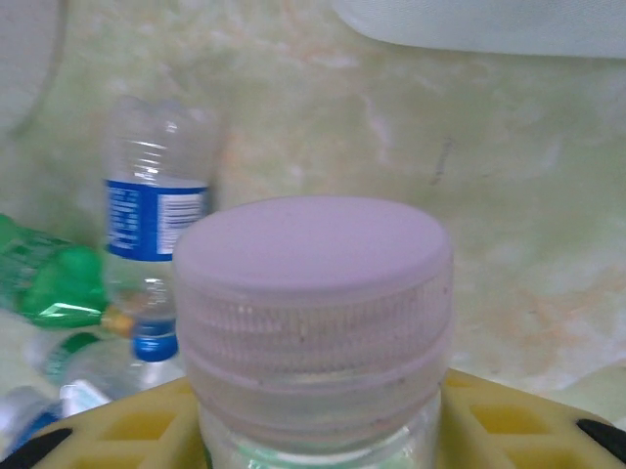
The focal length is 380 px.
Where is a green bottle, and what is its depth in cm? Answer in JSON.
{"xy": [51, 276], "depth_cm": 24.3}
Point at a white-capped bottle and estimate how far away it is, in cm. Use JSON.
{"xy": [314, 300], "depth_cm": 5.4}
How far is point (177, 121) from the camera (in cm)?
20.7
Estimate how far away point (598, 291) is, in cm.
18.4
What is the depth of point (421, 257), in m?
0.061
